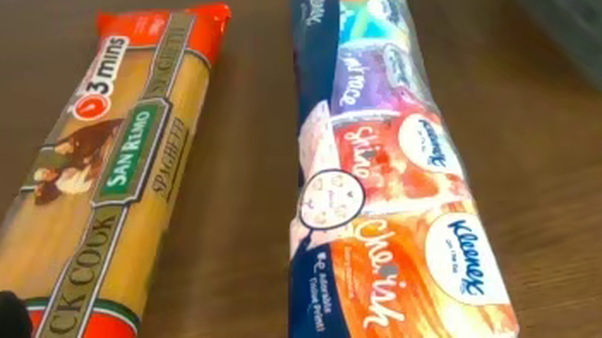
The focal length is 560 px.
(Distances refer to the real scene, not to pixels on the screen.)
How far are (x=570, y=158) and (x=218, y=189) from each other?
0.190m

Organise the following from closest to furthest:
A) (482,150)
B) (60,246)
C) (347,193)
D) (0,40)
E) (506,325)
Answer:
(506,325)
(347,193)
(60,246)
(482,150)
(0,40)

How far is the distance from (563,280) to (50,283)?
0.215 meters

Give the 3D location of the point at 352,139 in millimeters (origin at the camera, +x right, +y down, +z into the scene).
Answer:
(22, -13, 235)

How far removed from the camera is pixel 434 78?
349mm

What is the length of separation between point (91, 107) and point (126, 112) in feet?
0.078

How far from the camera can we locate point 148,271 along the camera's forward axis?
10.30 inches

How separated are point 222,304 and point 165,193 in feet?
0.208

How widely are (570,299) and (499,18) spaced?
9.03 inches

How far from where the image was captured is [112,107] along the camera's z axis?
0.331 metres

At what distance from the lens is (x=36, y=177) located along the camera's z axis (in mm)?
307

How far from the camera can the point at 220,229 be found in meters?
0.296

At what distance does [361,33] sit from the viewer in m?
0.290

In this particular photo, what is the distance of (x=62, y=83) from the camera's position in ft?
1.398

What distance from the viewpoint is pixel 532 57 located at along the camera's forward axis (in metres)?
0.344

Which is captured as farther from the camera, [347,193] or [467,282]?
[347,193]

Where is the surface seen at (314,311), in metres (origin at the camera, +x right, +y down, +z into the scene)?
(0.005, 0.046, 0.188)

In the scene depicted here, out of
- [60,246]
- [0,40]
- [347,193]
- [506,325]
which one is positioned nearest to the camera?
[506,325]

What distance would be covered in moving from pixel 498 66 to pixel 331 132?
0.163m

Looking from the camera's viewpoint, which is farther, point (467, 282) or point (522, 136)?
point (522, 136)

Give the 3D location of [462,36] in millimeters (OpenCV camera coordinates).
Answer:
(113, -93, 376)

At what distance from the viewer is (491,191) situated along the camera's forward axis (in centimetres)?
27.6

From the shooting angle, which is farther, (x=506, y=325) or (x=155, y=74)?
(x=155, y=74)
